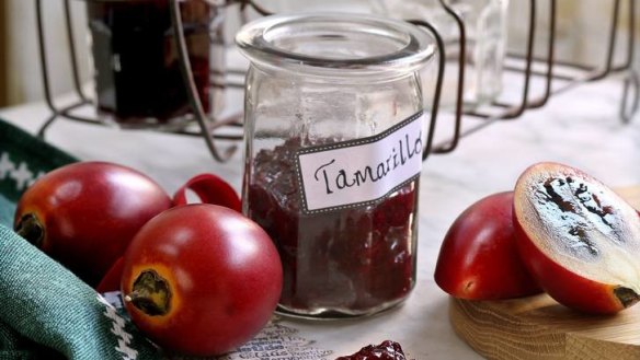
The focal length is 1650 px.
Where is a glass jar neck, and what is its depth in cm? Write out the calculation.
Position in the image: (336, 46)
Endpoints: (236, 39), (433, 50)
Apparent span = sqrt((433 - 236)^2 + (50 - 39)^2) = 197 px
Physical span: about 6.7 cm
Depth = focal length * physical span / apparent span = 1650 * 6.7 / 197 = 56.1 cm
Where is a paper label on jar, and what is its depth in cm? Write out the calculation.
Position in the image: (361, 167)
Endpoints: (300, 192), (424, 141)
Apparent span = sqrt((424 - 300)^2 + (192 - 141)^2) = 134 px
Physical span: about 4.4 cm
Depth = focal length * physical span / apparent span = 1650 * 4.4 / 134 = 54.2 cm
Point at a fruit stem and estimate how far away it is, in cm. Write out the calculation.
Position in the image: (150, 293)
Endpoints: (138, 276), (163, 314)
Apparent span = sqrt((163 - 138)^2 + (314 - 276)^2) = 45 px
Physical span: about 1.4 cm
Depth = focal length * physical span / apparent span = 1650 * 1.4 / 45 = 51.3 cm
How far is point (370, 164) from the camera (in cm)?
53.8
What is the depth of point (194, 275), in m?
0.509
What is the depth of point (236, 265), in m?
0.514
